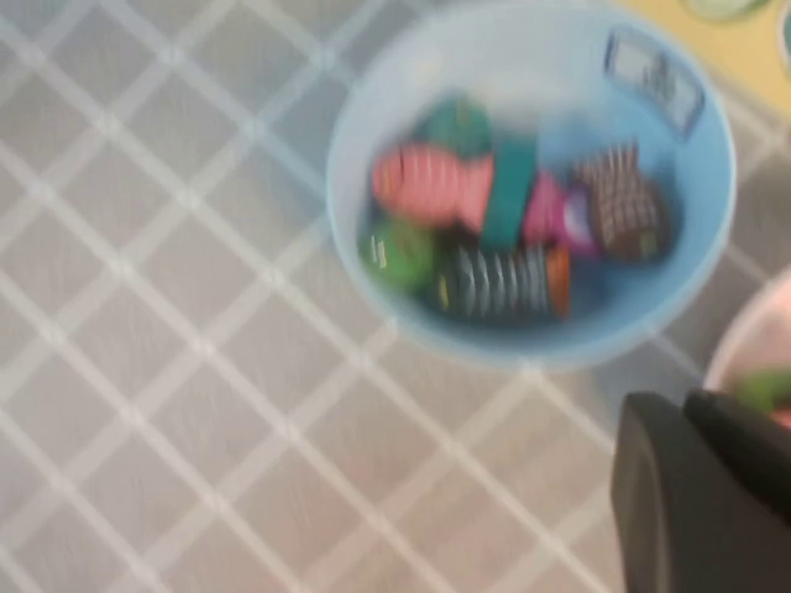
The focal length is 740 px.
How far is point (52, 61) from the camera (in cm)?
30.8
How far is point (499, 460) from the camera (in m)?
0.258
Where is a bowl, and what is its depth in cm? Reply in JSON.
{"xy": [372, 137], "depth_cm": 24.8}
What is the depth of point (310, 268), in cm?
27.8
